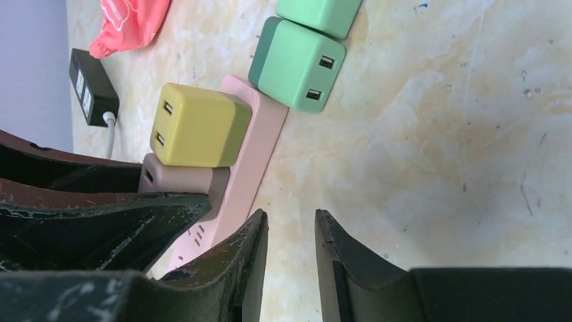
How far are the gripper fingertips from the pink power strip? Reply in plain English.
The fingertips are 88 mm from the pink power strip.

Does the end effector need a leftward or rightward shift to align with the yellow plug near x=201, y=116? Reply in plain English.
The answer is left.

In the left-right direction, how far is the teal plug near x=299, y=57 from the fingers? Reply in plain English.
4 mm to the right, approximately.

Looking down the gripper's axis, how far ahead of the tips is the yellow plug near x=201, y=116? Reply in plain English.
43 mm.

